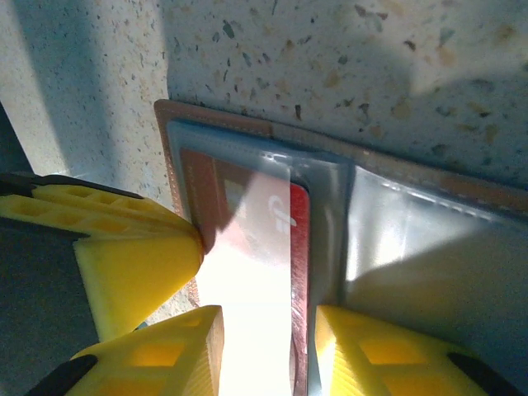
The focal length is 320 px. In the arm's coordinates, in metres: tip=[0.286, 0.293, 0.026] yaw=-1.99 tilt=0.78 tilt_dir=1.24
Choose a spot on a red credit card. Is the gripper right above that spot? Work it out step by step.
Red credit card: pixel (276, 223)
Where the gripper would land: (291, 303)
Offset right in the image ≈ -0.006 m
Offset up in the image ≈ 0.026 m
Image right, in the arm's axes = (cos(yaw), sin(yaw)) = (cos(-1.99), sin(-1.99)) = (-0.407, -0.913)
Image up, in the arm's axes = (-sin(yaw), cos(yaw)) = (0.913, -0.407)
Move = offset right × image right + offset up × image up = -0.006 × (-0.407, -0.913) + 0.026 × (0.913, -0.407) = (0.026, -0.005) m
Target = tip + move = (0.286, 0.293) + (0.026, -0.005) = (0.312, 0.288) m
Distance to move = √(0.026² + (-0.005)²) = 0.026 m
Lined up (within 0.02 m)? 0.026 ≥ 0.02, so no
